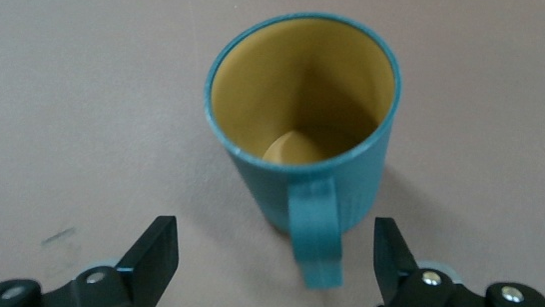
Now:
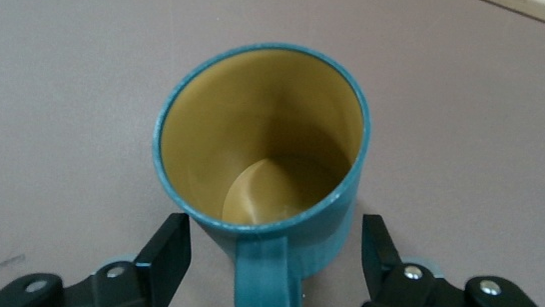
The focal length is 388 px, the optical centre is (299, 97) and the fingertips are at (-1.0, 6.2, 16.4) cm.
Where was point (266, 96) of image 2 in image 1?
[297, 66]
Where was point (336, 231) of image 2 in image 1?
[371, 181]
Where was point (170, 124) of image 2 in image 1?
[217, 86]
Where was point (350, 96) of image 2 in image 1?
[380, 57]
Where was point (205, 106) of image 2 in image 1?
[244, 74]
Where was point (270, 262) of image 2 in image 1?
[321, 200]
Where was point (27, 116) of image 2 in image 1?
[61, 104]
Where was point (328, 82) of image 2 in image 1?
[359, 47]
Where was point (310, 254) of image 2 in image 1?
[348, 203]
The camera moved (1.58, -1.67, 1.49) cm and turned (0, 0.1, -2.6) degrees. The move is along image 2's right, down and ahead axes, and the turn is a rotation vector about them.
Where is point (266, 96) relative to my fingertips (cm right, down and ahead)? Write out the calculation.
In image 1: (297, 66)
Lens distortion: small
Corrected for the turn = (297, 66) rotated by (0, -0.1, 2.6) degrees = (298, 66)
Shift in x = 298 - 266 = 32 px
Pixels from centre = 298 - 299 = -1 px
Depth = (focal length * move right - pixels from centre * move ahead) / shift = (388 * 1.58 - (-1) * 1.49) / 32 = (613.04 - (-1.49)) / 32 = 614.53 / 32 = 19.2 cm
Right of the camera = (x - centre x) * depth / focal length = (266 - 299) * 19.2 / 388 = -1.6 cm
Down from the camera = (y - centre y) * depth / focal length = (96 - 97) * 19.2 / 388 = 0.0 cm
From the fingertips = (right, down, depth) - fingertips = (-1.6, 0.0, 19.2) - (-1.0, 6.2, 16.4) = (-0.6, -6.2, 2.8) cm
Between the fingers? no
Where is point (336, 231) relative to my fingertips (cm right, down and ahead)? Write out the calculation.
In image 1: (371, 181)
Lens distortion: small
Corrected for the turn = (371, 181) rotated by (0, -0.1, 2.6) degrees = (366, 184)
Shift in y = 184 - 231 = -47 px
Pixels from centre = 184 - 97 = 87 px
Depth = (focal length * move down - pixels from centre * move ahead) / shift = (388 * (-1.67) - 87 * 1.49) / (-47) = (-647.96 - 129.63) / (-47) = -777.59 / (-47) = 16.5 cm
Right of the camera = (x - centre x) * depth / focal length = (336 - 299) * 16.5 / 388 = 1.6 cm
Down from the camera = (y - centre y) * depth / focal length = (231 - 97) * 16.5 / 388 = 5.7 cm
From the fingertips = (right, down, depth) - fingertips = (1.6, 5.7, 16.5) - (-1.0, 6.2, 16.4) = (2.6, -0.5, 0.1) cm
Between the fingers? maybe
